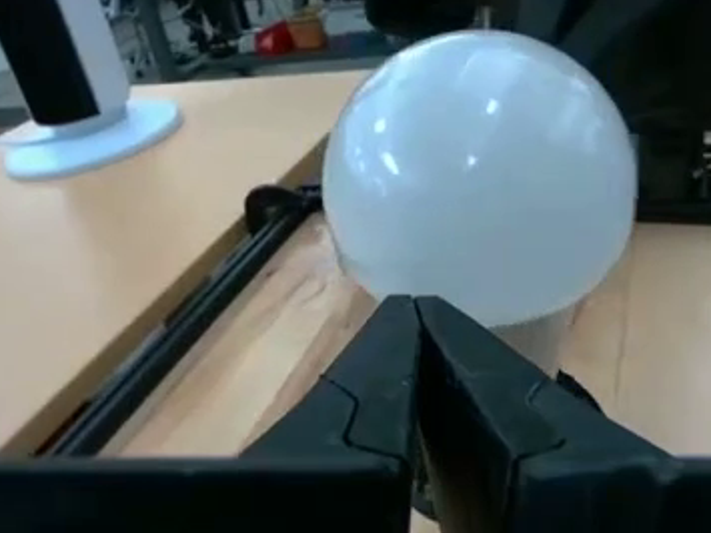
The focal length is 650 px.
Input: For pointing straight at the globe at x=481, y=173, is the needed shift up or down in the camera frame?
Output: Move the hand up.
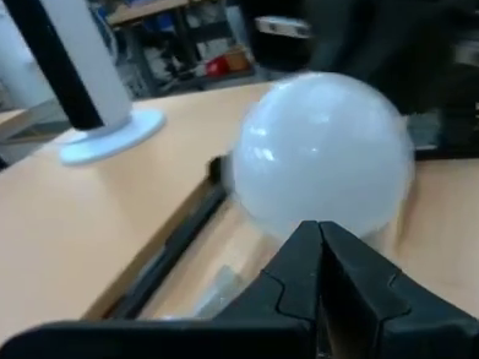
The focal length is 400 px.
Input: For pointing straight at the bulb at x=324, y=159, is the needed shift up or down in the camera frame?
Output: Move the hand up.
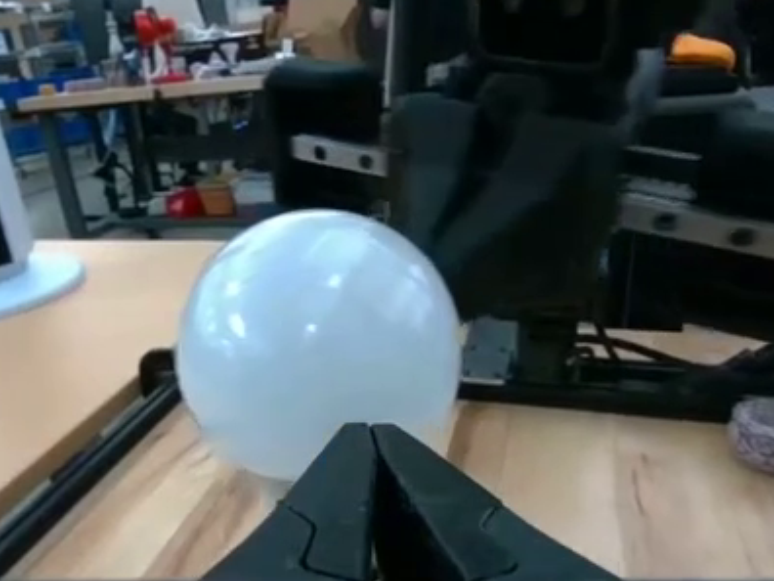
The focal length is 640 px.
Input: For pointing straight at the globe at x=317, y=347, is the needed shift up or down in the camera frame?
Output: Move the hand up.
